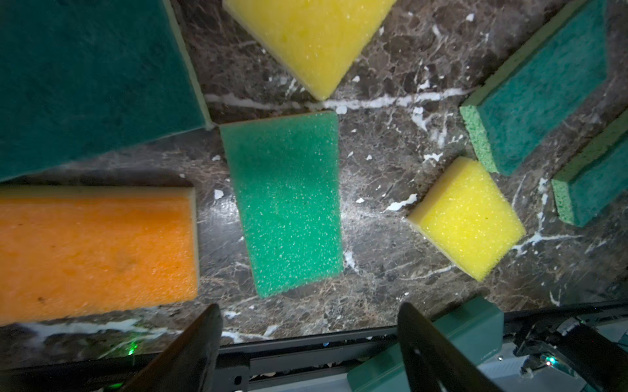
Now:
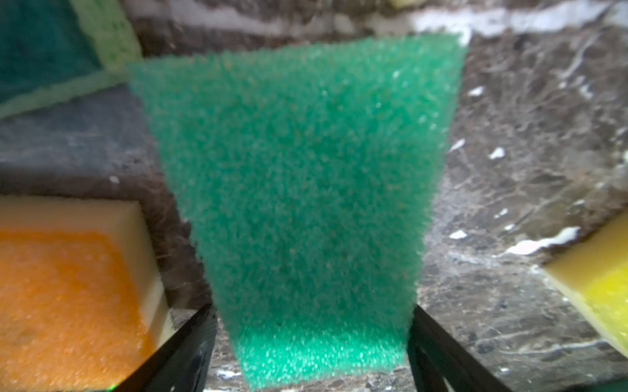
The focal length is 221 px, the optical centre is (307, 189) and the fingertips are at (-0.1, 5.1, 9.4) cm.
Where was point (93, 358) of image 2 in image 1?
[165, 278]
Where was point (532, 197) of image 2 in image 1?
[390, 178]
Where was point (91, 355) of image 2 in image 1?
[166, 275]
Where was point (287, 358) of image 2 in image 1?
[280, 273]
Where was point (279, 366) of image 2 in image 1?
[276, 278]
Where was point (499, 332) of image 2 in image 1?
[396, 264]
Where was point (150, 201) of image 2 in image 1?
[199, 187]
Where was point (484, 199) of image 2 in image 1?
[368, 180]
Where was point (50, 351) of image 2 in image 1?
[142, 273]
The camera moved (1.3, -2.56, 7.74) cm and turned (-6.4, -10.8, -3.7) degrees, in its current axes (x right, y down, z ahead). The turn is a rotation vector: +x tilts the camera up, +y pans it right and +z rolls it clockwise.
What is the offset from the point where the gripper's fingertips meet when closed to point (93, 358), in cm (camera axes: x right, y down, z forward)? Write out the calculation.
In image 1: (165, 278)
Lens distortion: small
Without the rotation = (165, 278) rotated by (6.4, 10.8, 3.7) degrees = (218, 237)
Parallax in x = 218 − 93 = 125 px
Pixels from centre = 218 − 307 = -89 px
Depth = (focal length × move right − pixels from centre × move ahead) ÷ parallax = (221 × 1.3 − (-89) × 7.74) ÷ 125 = (287.3 − (-688.86)) ÷ 125 = 976.16 ÷ 125 = 7.8 cm
Right of the camera ≈ -7.6 cm
Down from the camera ≈ 5.6 cm
Offset = (right, down, depth) − fingertips = (-7.6, 5.6, 7.8) − (-0.1, 5.1, 9.4) = (-7.5, 0.5, -1.6) cm
If I closed now, would that point be between the fingertips? no
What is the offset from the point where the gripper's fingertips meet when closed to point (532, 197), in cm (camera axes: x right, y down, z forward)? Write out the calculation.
In image 1: (390, 178)
Lens distortion: small
Without the rotation = (390, 178) rotated by (6.4, 10.8, 3.7) degrees = (445, 158)
Parallax in x = 445 − 532 = -87 px
Pixels from centre = 445 − 307 = 138 px
Depth = (focal length × move right − pixels from centre × move ahead) ÷ parallax = (221 × 1.3 − 138 × 7.74) ÷ (-87) = (287.3 − 1068.12) ÷ (-87) = -780.82 ÷ (-87) = 9.0 cm
Right of the camera = (x − centre x) × depth ÷ focal length = (532 − 307) × 9.0 ÷ 221 = 9.2 cm
Down from the camera = (y − centre y) × depth ÷ focal length = (197 − 189) × 9.0 ÷ 221 = 0.3 cm
Offset = (right, down, depth) − fingertips = (9.2, 0.3, 9.0) − (-0.1, 5.1, 9.4) = (9.3, -4.8, -0.4) cm
If I closed now, would that point be between the fingertips? no
